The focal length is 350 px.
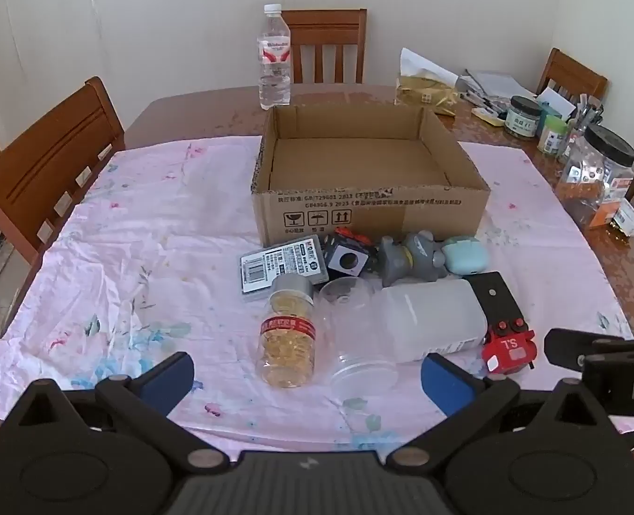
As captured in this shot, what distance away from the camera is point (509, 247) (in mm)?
388

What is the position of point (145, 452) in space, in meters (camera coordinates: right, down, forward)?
(-0.033, 0.038, 0.054)

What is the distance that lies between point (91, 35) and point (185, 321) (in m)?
1.52

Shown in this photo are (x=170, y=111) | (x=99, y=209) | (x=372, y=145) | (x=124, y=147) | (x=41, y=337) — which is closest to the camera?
(x=41, y=337)

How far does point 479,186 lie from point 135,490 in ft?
1.31

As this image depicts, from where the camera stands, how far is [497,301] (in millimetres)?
322

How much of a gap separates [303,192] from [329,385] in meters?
0.18

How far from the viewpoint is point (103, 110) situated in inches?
23.53

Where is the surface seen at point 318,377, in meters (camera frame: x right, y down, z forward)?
(0.002, 0.101, 0.281)

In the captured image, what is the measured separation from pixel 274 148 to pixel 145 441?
486 millimetres

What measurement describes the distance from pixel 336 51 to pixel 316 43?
3.51 inches

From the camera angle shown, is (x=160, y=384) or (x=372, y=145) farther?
(x=372, y=145)

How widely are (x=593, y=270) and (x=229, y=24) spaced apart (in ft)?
4.67

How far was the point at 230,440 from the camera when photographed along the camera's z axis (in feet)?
0.78

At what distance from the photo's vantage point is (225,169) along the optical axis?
49.4cm

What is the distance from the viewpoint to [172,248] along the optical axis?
1.246 feet

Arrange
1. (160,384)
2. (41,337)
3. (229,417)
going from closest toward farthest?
(160,384) → (229,417) → (41,337)

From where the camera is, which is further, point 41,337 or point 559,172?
point 559,172

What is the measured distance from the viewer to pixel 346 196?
1.098 feet

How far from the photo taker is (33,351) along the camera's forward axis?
27.5cm

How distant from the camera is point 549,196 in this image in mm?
472

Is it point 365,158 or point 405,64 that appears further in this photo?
point 405,64

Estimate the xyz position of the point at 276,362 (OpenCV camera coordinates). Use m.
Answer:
(-0.031, 0.080, 0.257)
